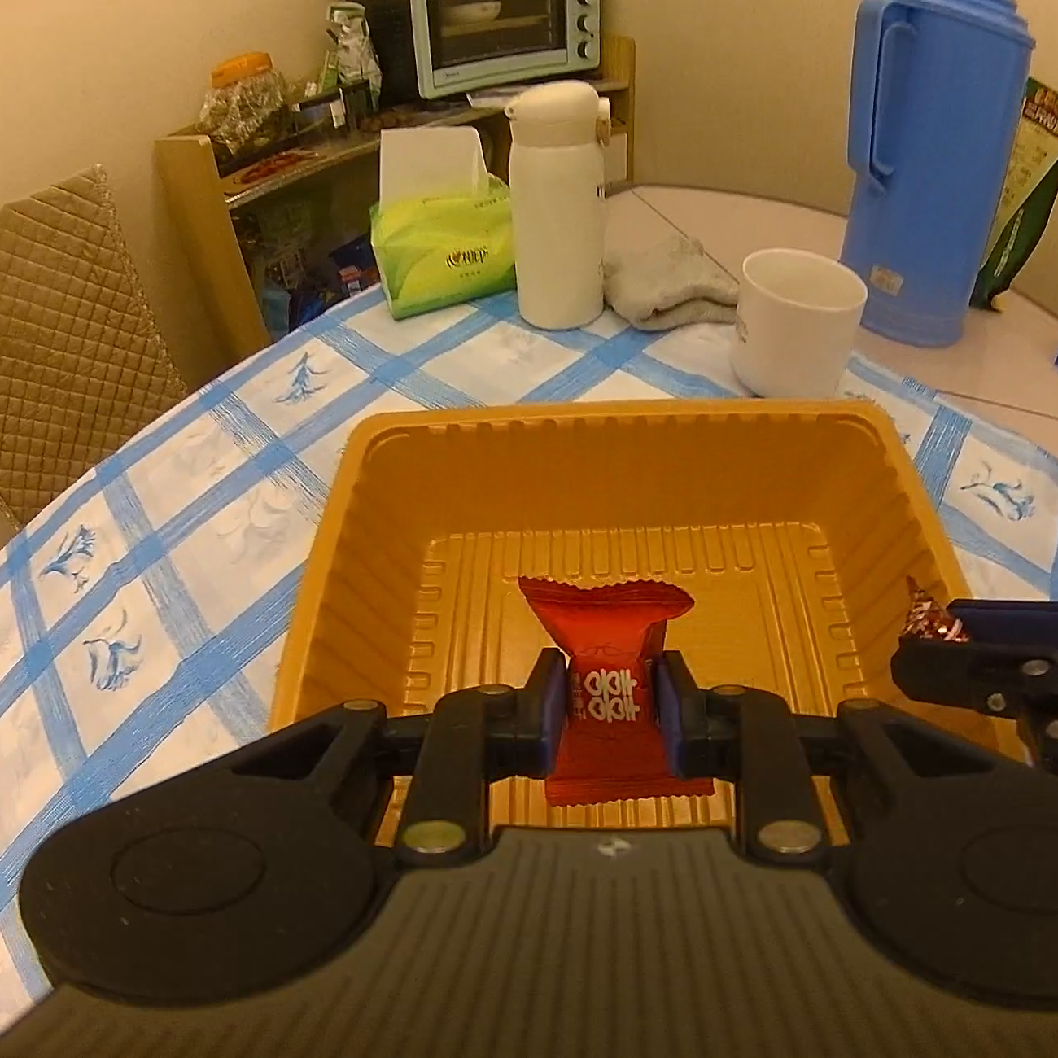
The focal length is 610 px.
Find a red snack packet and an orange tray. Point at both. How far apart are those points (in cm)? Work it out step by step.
Red snack packet: at (605, 652), depth ≈ 14.4 cm
Orange tray: at (336, 522), depth ≈ 24.5 cm
Difference in the image plane ≈ 12.2 cm
Depth difference = 24.5 − 14.4 = 10.1 cm
Straight-line distance = √(difference in the image plane² + depth difference²) = √(12.2² + 10.1²) = 15.8 cm
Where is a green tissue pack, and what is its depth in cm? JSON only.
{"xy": [442, 253], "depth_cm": 44.4}
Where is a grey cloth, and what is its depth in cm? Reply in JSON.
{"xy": [670, 281], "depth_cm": 45.1}
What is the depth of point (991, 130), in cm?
32.5
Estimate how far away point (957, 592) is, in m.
0.221
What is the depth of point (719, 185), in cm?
113.1
